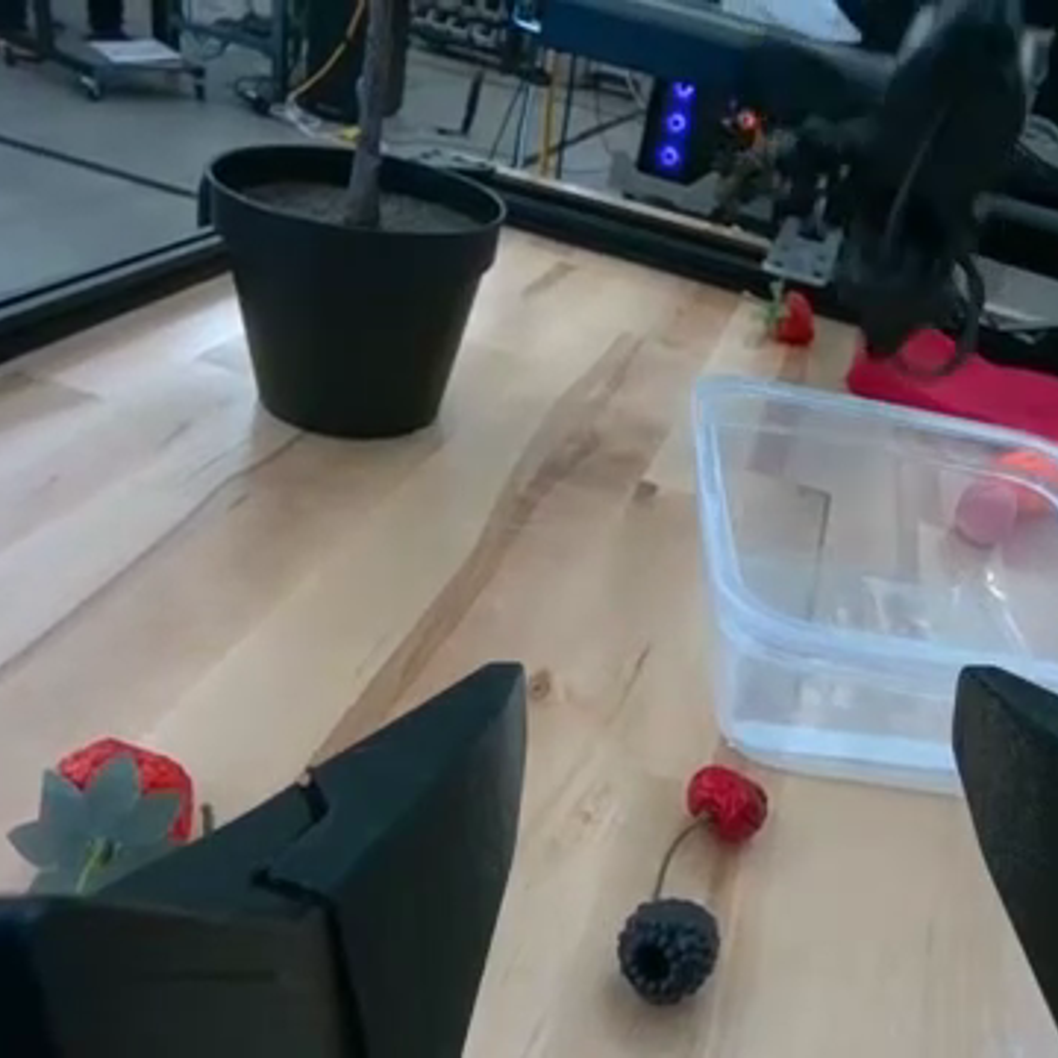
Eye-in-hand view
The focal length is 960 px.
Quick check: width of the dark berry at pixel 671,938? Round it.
1 inch
